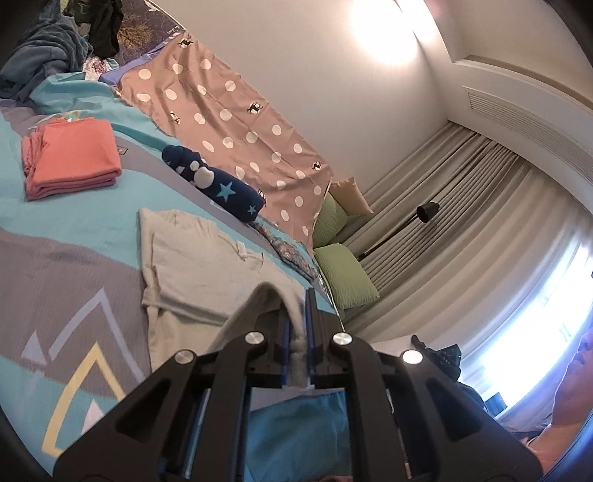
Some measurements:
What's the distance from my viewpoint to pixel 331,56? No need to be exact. ~1.18 m
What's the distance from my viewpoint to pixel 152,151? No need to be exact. ~0.54 m
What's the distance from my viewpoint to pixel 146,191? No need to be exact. ~0.36 m
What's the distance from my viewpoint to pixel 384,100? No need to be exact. ~1.50 m
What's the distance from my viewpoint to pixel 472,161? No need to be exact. ~1.44 m
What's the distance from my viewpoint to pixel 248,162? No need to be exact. ~1.15 m
